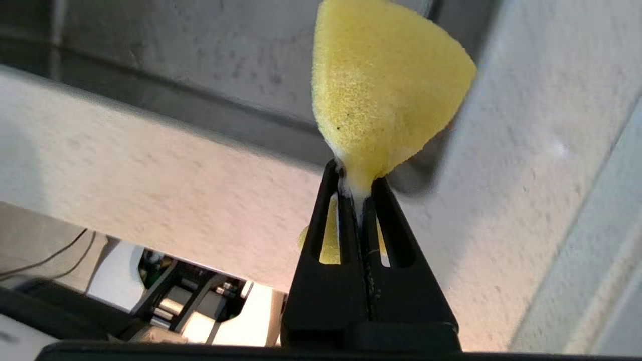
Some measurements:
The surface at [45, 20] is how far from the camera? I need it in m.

About 0.42 m from the camera.

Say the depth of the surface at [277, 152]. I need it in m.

0.25 m from the camera.

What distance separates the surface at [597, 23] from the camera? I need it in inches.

About 9 in.

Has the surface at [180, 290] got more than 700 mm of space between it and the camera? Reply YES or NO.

YES.

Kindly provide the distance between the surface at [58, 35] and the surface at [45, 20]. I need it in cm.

It's about 2 cm.

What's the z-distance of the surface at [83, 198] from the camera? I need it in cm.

That's 25 cm.

